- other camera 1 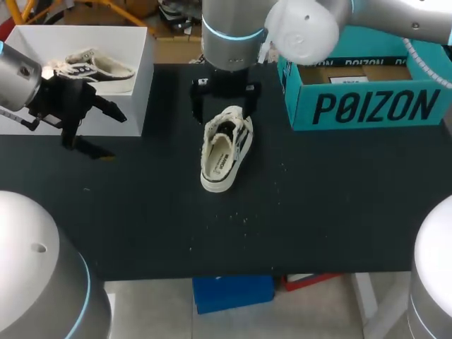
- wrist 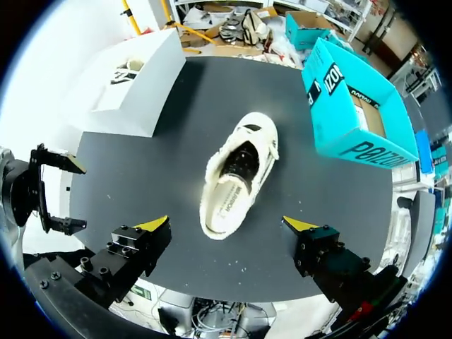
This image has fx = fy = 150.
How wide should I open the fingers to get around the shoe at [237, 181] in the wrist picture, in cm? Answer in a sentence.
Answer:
From the image, the width of the shoe at [237, 181] in the wrist picture is estimated at 8.2 centimetres.
